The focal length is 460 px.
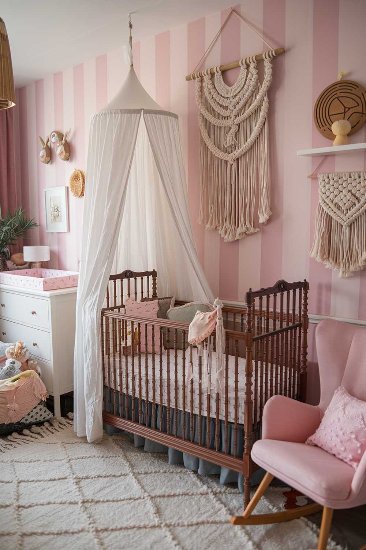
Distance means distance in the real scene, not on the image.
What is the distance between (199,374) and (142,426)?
0.60m

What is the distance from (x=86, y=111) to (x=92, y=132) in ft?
4.05

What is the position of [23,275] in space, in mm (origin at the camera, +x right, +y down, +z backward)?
(-1318, 8, -3771)

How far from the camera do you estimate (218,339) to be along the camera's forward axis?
2.23 meters

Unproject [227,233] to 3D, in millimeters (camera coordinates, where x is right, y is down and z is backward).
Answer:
(305, -280, -3105)

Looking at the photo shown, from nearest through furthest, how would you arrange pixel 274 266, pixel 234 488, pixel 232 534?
pixel 232 534 → pixel 234 488 → pixel 274 266

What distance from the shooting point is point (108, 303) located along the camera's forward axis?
10.4 ft

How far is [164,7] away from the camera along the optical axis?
9.69 feet

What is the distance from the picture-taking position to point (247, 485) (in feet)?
7.20

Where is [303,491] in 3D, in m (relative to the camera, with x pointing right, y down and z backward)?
(0.47, 0.85, -1.78)

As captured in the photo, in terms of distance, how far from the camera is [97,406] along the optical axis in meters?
2.82

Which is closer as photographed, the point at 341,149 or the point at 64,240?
the point at 341,149

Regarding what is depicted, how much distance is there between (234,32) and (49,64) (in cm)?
183

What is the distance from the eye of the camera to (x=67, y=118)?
4.16 metres

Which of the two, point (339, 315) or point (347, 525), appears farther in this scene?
point (339, 315)

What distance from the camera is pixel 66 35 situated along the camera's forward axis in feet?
11.1

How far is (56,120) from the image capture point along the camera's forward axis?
4.26 m

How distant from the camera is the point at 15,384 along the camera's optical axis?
3078 millimetres

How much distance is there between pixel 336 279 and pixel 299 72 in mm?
1241

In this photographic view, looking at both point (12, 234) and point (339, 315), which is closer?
point (339, 315)

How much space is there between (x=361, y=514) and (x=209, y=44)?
9.64ft

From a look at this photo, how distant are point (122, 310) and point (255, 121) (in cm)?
152

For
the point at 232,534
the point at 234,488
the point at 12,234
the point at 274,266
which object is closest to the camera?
the point at 232,534
